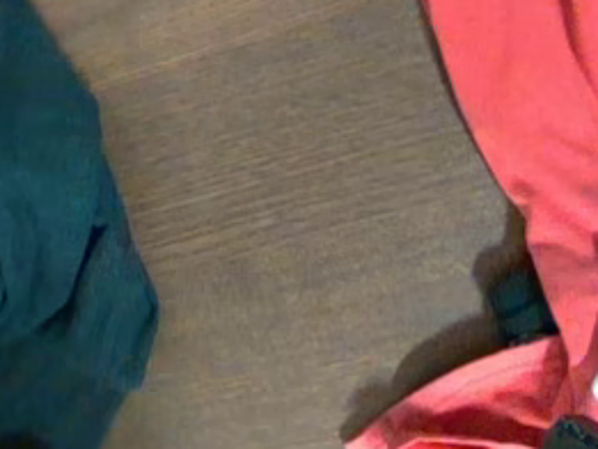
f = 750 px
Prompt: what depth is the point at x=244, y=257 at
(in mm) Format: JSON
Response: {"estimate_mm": 381}

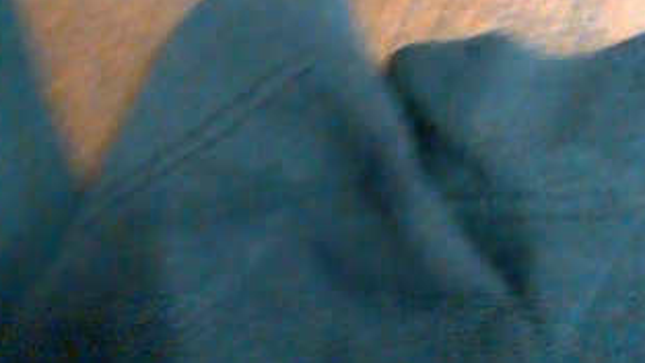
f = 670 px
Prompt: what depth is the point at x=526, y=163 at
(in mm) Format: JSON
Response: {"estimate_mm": 96}

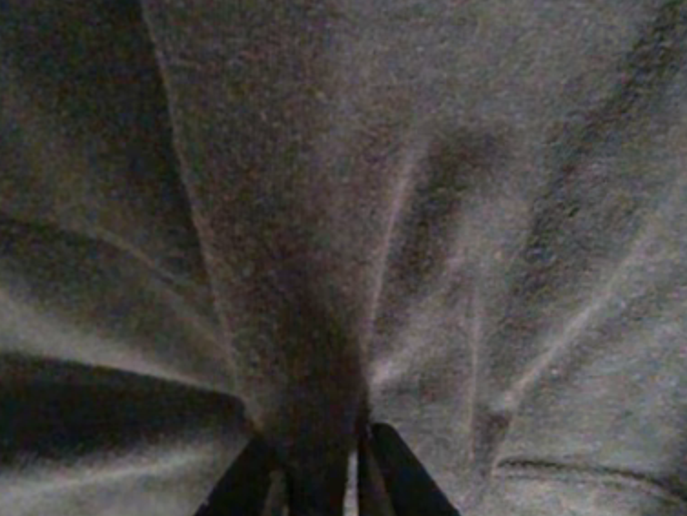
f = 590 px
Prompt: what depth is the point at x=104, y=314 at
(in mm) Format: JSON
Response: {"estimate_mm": 114}

